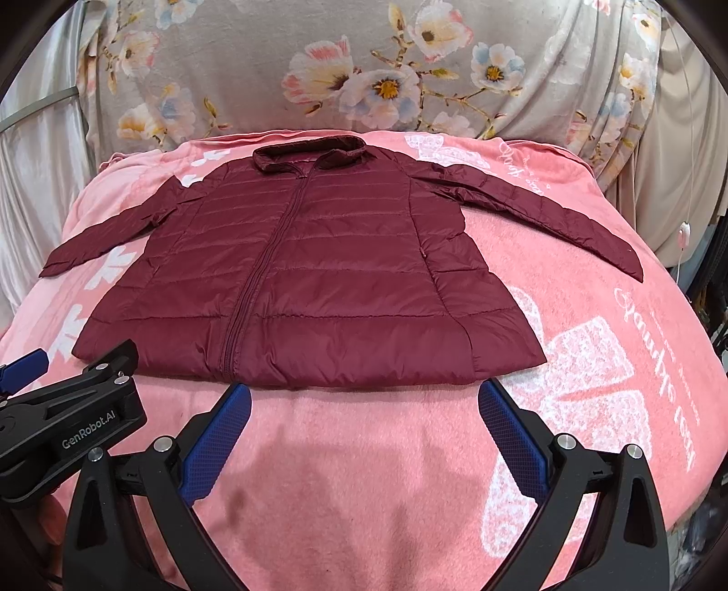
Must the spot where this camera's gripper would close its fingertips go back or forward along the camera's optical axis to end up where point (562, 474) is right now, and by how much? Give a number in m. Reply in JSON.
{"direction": "back", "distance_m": 0.079}

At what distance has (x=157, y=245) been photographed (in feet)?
1.11

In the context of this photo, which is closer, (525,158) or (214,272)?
(214,272)

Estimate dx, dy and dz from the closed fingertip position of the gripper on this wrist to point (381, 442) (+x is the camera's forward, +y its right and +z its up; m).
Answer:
(0.057, 0.010, -0.063)

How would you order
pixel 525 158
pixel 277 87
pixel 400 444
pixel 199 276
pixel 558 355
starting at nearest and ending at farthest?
1. pixel 400 444
2. pixel 558 355
3. pixel 199 276
4. pixel 277 87
5. pixel 525 158

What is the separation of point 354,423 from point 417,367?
62mm

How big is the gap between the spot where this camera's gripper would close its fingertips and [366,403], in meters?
0.09

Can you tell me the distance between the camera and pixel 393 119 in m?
0.65

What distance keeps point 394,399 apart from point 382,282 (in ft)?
0.36

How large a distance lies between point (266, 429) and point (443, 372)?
0.14 metres

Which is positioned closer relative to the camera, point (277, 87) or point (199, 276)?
point (199, 276)

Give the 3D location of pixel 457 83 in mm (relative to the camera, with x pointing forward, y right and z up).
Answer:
(547, 242, 589)

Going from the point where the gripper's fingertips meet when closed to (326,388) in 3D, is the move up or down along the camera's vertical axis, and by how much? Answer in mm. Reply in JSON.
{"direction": "down", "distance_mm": 30}

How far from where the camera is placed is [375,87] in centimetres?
55.2

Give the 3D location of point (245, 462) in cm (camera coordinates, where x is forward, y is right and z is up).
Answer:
(16.9, -8.9, -11.5)

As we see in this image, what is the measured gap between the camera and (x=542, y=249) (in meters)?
0.36

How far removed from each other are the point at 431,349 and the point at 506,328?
79 mm

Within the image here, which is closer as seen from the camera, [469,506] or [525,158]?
[469,506]

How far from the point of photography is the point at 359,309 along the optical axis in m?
0.23

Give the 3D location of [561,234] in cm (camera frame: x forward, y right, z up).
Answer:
(37.8, 32.5, 11.8)

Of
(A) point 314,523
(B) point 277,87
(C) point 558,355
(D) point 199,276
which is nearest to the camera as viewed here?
(A) point 314,523

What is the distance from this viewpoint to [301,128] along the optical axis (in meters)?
0.64

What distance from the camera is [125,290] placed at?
26.8cm

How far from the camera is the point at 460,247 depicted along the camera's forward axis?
0.31m

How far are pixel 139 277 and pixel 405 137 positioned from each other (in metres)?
0.69

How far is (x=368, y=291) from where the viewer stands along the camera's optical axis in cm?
25.1

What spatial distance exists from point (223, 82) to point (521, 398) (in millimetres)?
857
